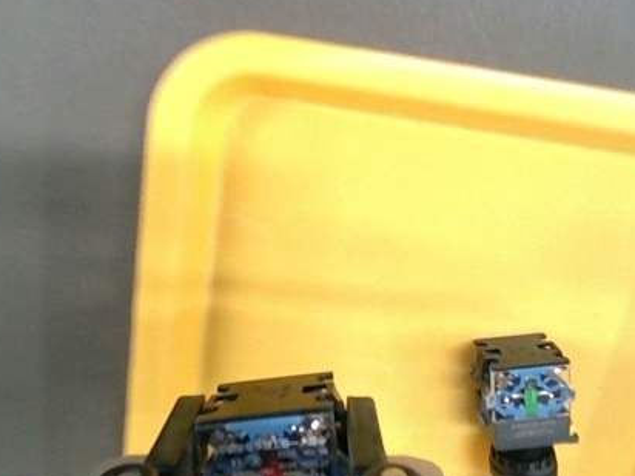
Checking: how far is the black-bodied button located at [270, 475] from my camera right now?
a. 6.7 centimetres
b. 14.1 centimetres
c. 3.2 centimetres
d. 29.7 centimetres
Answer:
b
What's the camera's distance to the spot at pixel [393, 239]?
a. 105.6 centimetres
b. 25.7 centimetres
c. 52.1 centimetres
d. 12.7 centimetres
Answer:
b
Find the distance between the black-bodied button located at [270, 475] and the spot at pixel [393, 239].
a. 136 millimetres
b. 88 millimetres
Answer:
a
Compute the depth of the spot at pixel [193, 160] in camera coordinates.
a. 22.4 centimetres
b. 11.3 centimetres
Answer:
a
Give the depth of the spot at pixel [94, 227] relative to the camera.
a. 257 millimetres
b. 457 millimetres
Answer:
a
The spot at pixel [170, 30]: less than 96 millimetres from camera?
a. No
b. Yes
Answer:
a
